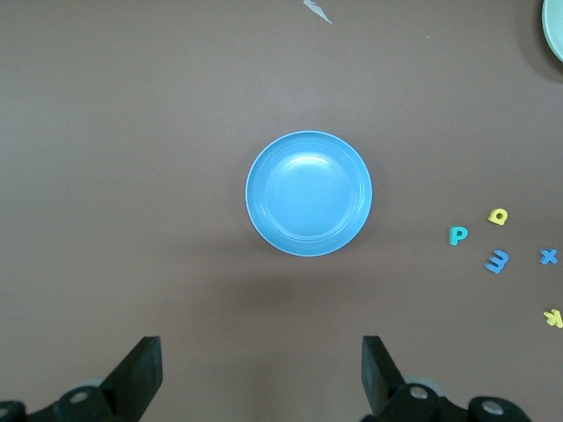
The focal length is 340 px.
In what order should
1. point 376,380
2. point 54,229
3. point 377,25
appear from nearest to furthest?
point 376,380
point 377,25
point 54,229

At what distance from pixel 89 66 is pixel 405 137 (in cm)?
51.0

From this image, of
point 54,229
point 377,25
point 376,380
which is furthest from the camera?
point 54,229

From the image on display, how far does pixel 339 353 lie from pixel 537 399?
14.41 inches

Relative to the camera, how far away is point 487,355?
0.59 metres

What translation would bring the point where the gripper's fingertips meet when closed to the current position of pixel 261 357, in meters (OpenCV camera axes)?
(-0.030, 0.189, 0.436)

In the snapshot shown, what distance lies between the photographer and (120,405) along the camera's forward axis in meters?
0.11

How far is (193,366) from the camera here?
60.5 centimetres

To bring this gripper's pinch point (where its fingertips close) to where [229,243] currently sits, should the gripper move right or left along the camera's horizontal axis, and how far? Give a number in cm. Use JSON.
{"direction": "left", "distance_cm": 8.2}

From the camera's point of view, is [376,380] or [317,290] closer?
[376,380]

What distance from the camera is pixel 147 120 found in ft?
1.78

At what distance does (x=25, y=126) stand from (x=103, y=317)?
343 millimetres

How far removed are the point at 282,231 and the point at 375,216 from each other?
6.05 inches

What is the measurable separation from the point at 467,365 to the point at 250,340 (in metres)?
0.39

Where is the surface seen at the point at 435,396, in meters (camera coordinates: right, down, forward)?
(0.046, 0.055, 0.103)

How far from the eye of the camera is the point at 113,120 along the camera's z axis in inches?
21.34

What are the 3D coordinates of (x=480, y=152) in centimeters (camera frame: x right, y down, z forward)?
(31.5, -10.0, 54.3)

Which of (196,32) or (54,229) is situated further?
(54,229)

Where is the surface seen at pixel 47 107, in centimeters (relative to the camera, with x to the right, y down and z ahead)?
(-37.8, -17.2, 54.0)

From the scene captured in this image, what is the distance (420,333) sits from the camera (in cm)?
59.0

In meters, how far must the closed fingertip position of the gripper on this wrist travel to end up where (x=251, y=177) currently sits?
0.39

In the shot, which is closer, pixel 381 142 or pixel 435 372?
pixel 381 142

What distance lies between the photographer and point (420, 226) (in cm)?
56.2

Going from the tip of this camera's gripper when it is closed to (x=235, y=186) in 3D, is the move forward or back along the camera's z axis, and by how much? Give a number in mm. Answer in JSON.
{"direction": "forward", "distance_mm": 392}

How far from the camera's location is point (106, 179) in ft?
1.83

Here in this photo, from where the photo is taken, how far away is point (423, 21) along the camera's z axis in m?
0.51

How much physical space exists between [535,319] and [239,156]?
57.7 centimetres
